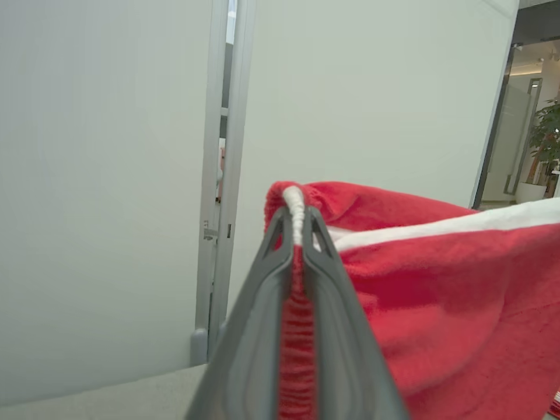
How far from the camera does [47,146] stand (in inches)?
18.45

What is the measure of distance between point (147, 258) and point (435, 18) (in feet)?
3.290

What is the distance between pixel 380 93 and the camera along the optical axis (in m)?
0.763

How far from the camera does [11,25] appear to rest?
0.407 m

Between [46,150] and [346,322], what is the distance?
0.584 m

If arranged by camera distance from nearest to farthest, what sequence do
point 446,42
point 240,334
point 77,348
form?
point 240,334
point 77,348
point 446,42

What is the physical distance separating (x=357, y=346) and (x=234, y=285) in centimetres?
67.4

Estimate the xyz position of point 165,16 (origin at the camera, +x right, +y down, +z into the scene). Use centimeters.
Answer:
(-20.7, -35.0, 50.2)

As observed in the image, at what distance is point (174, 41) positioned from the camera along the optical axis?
518 millimetres

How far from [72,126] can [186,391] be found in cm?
45.6

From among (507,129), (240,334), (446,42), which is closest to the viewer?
(240,334)

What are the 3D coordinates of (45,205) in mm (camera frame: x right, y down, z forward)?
(-402, -8, 488)

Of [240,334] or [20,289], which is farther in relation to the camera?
[20,289]

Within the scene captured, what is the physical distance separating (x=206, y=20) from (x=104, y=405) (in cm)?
63.7

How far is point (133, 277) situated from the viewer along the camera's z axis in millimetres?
589

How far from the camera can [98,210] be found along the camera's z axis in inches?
20.86

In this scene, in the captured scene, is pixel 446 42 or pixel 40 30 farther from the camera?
pixel 446 42

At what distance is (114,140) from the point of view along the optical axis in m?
0.513

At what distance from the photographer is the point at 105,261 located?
0.557m

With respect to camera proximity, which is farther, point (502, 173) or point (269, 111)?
point (502, 173)

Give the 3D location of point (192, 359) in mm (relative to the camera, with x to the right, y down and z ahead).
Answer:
(-209, 362, 699)

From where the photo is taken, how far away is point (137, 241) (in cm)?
57.6

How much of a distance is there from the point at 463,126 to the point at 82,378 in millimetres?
1273
